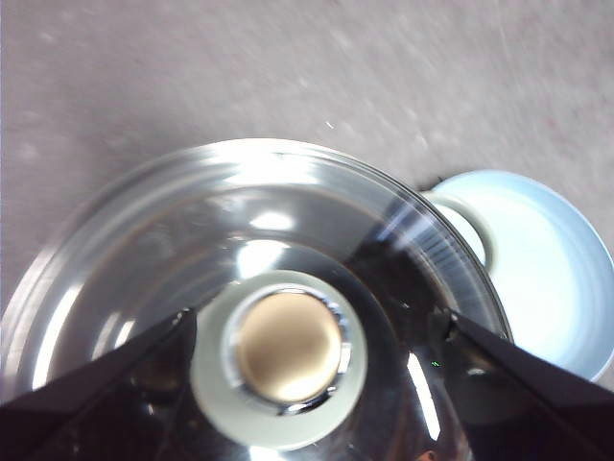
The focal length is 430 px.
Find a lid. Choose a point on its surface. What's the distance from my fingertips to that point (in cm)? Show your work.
Where the fingertips would meet: pixel (314, 319), depth ≈ 13.3 cm
Lid: pixel (218, 225), depth ≈ 26.7 cm
Forward = object depth − fingertip depth = 26.7 − 13.3 = 13.4 cm
Right of the fingertips ≈ -5.9 cm
Down from the fingertips ≈ -3.0 cm
Straight-line distance = √(forward² + right² + down²) = √(13.4² + (-5.9)² + (-3.0)²) = 14.9 cm
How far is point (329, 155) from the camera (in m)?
0.262
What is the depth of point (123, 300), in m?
0.243
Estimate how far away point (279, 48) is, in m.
0.456
